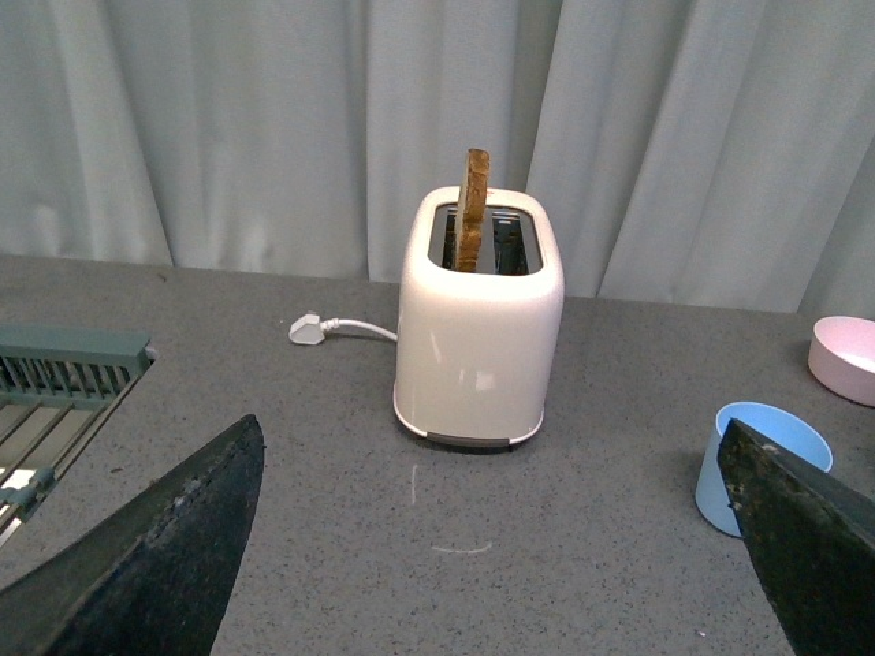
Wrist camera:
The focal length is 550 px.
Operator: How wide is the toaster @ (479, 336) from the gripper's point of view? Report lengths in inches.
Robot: 5 inches
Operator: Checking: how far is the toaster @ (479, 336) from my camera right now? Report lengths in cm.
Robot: 41 centimetres
